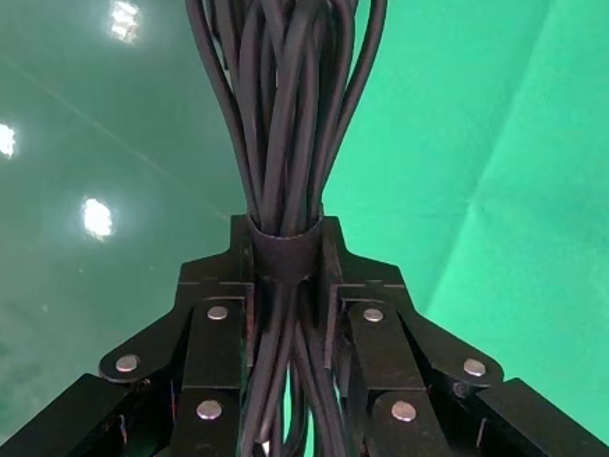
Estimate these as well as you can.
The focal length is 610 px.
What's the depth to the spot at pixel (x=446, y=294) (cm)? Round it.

Close to 37 centimeters.

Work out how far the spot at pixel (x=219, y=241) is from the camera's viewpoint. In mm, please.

It's about 473 millimeters away.

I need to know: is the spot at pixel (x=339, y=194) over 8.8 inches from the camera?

Yes.

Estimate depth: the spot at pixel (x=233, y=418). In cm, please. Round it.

9 centimeters or so.

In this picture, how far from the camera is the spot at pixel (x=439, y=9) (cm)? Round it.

Approximately 33 centimeters.

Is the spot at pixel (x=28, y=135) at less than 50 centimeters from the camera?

No.

